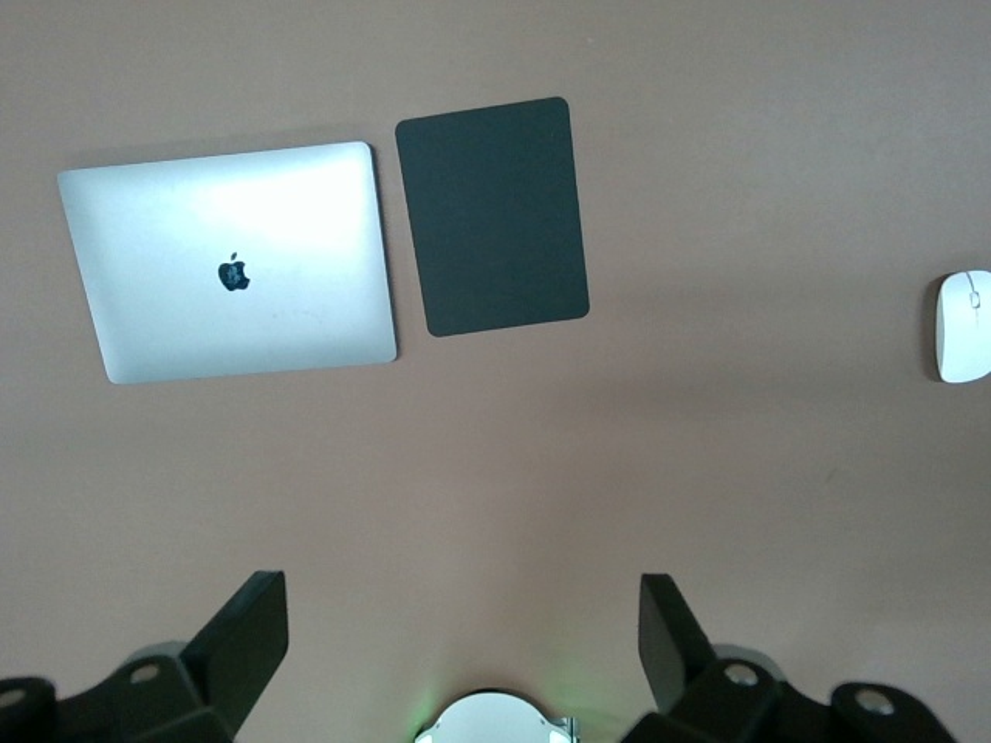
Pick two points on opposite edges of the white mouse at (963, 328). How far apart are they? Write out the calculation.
True size ≈ 11.0 cm
Endpoints: (963, 273), (963, 381)
Apparent size = 381 − 273 = 108 px
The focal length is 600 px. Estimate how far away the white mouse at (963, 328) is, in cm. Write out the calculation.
Depth = focal length × true size / apparent size = 600 × 11.0 / 108 = 61.1 cm
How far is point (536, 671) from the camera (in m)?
0.710
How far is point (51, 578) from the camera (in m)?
0.683
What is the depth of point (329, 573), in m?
0.679
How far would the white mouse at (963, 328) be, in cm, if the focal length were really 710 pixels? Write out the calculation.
Depth = focal length × true size / apparent size = 710 × 11.0 / 108 = 72.3 cm
